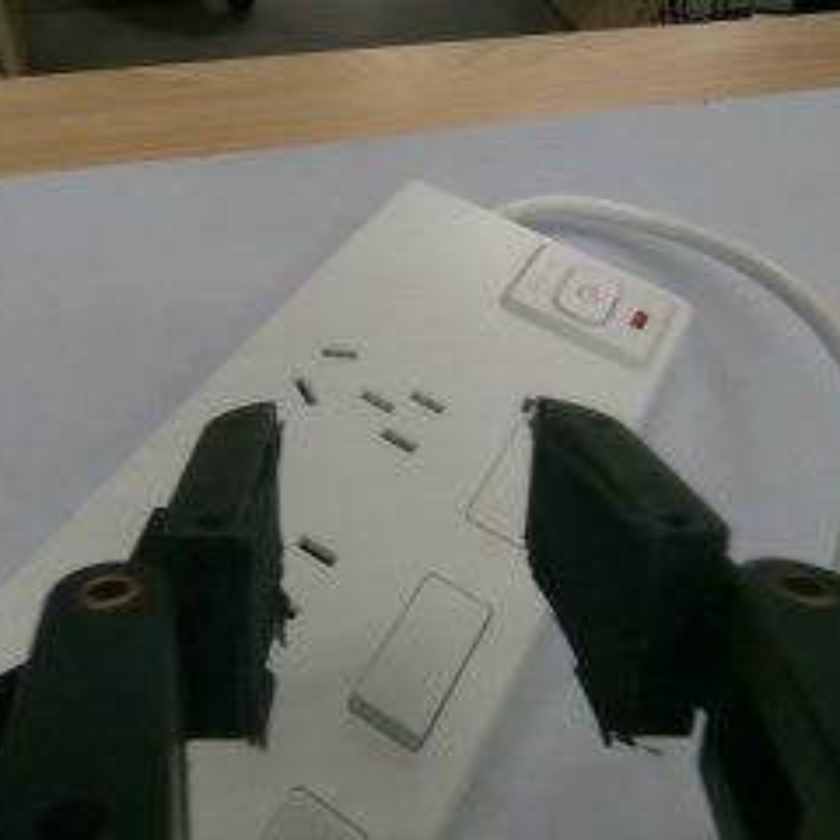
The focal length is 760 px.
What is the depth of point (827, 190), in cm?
26.9
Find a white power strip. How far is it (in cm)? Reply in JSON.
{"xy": [456, 320], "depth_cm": 18.3}
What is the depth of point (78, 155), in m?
0.283
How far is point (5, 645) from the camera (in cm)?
12.5
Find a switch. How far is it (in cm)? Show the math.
Position in the image: (411, 677)
Endpoints: (382, 730), (456, 591)
Apparent size = √((456 − 382)² + (730 − 591)²) = 157 px
Actual size ≈ 2.8 cm
Distance from the camera = focal length × actual size ÷ apparent size = 760 × 2.8 ÷ 157 = 13.6 cm
